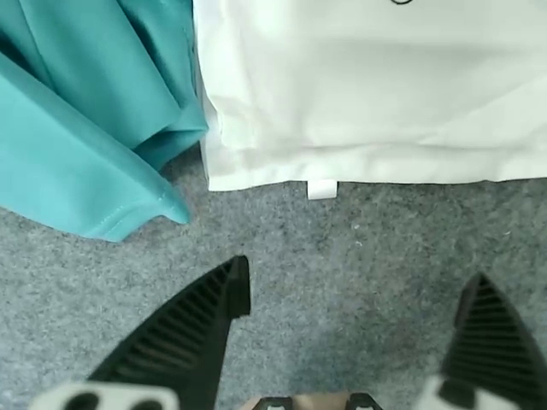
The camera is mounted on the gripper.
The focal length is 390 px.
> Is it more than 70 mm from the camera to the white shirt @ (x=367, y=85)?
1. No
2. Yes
2. Yes
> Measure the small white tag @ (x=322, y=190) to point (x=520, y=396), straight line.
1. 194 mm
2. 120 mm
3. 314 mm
2. 120 mm
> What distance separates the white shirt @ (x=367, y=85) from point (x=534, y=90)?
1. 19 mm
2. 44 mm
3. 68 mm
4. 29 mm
3. 68 mm
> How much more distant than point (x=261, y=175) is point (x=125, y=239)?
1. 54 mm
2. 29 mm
2. 29 mm
